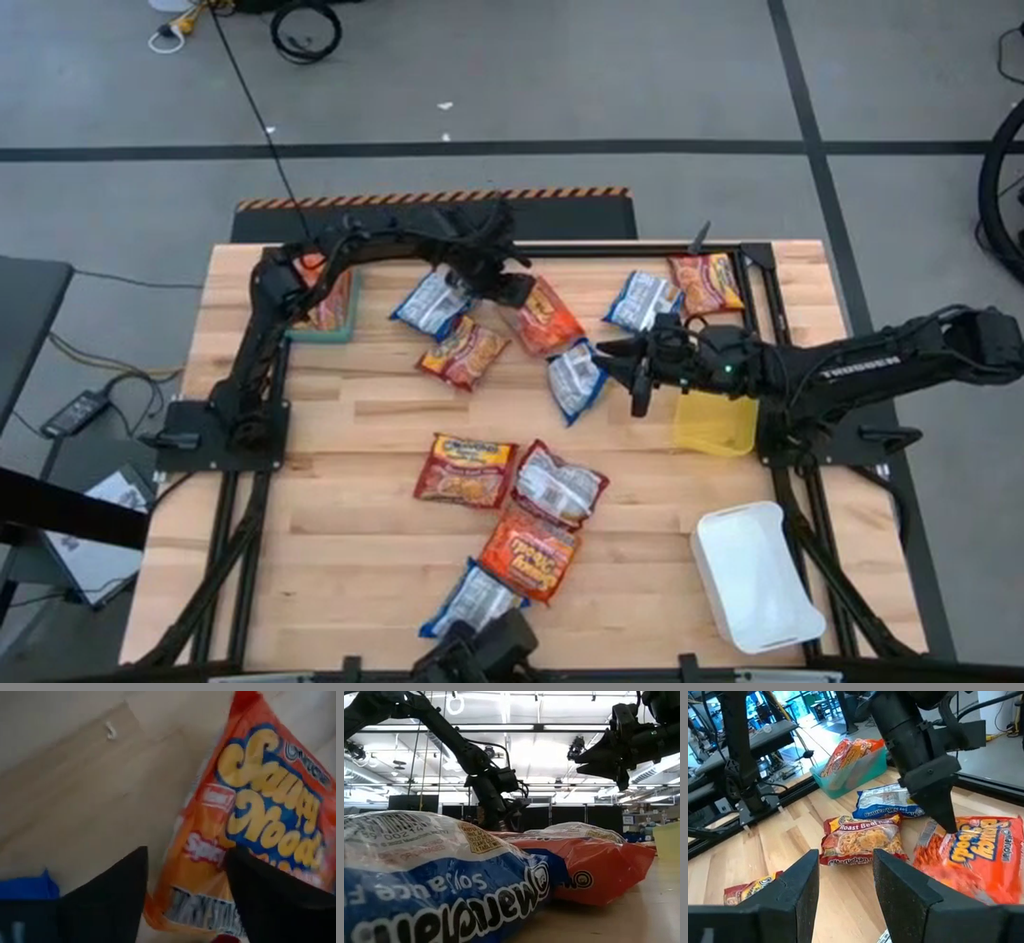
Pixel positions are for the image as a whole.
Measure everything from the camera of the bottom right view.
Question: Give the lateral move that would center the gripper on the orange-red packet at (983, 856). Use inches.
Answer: Right: 6.4 in.

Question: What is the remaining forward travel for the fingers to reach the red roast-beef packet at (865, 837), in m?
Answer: About 0.209 m.

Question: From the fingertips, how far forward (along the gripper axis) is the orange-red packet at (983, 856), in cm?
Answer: About 12.1 cm.

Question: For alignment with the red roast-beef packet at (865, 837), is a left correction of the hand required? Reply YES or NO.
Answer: NO.

